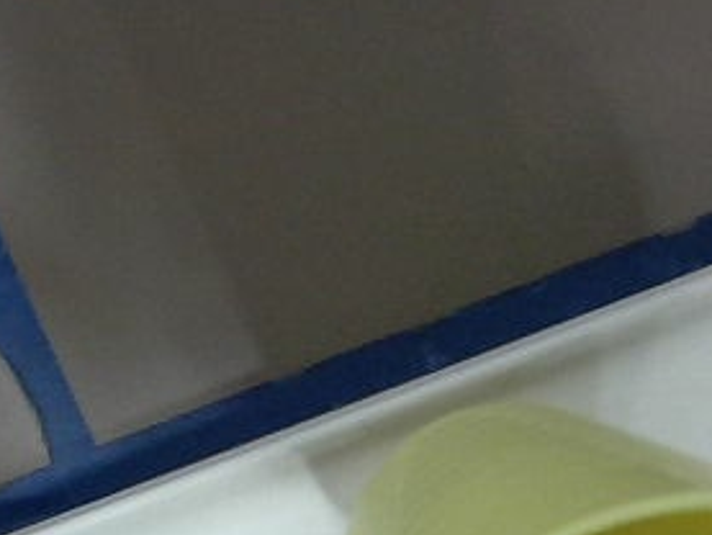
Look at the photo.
(1) How far apart, point to point, are the spot at [1, 351] and the spot at [70, 39], in inches?
Solution: 2.3
(2) Straight-line distance, the spot at [579, 132] to the spot at [607, 119], in inches?
Solution: 0.2
(3) Estimate the real-world distance between the spot at [587, 258] and the spot at [111, 410]. Answer in inches.
Solution: 3.8
(4) Could you estimate how far the spot at [111, 410] is from the camera, in inches?
Solution: 8.9
(5) Distance of the spot at [1, 351] from the lens, in inches?
Solution: 8.7
(6) What distance is the spot at [607, 119] from the camera at, in inches?
Solution: 8.9
(7) distance camera the spot at [579, 132]
Answer in inches.
Solution: 8.9
(8) Does the gap between the lens and the spot at [592, 147] exceed 20 in? Return a boolean.
Solution: false
